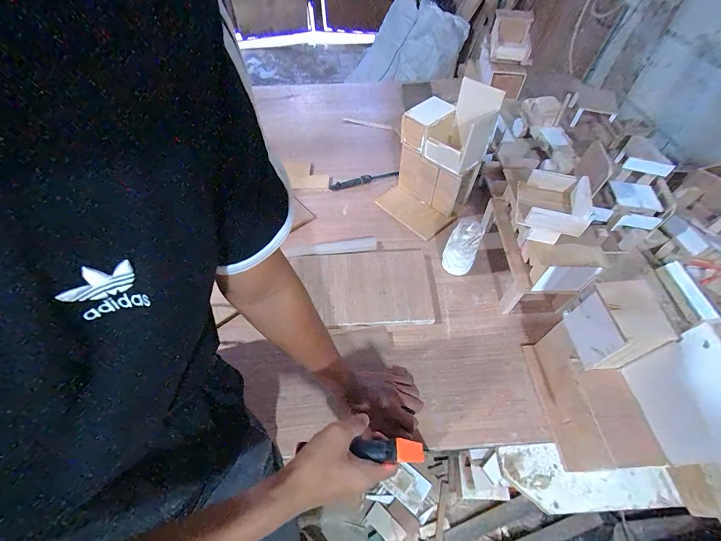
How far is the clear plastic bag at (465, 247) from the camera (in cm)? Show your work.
Edge pixels: (474, 218), (451, 275)
Actual span ≈ 12.7 cm
Span in the image = √((474 − 451)² + (275 − 218)²) = 61 px
Focal length ≈ 320 px
Distance = focal length × actual span / span in the image = 320 × 12.7 / 61 = 66.6 cm
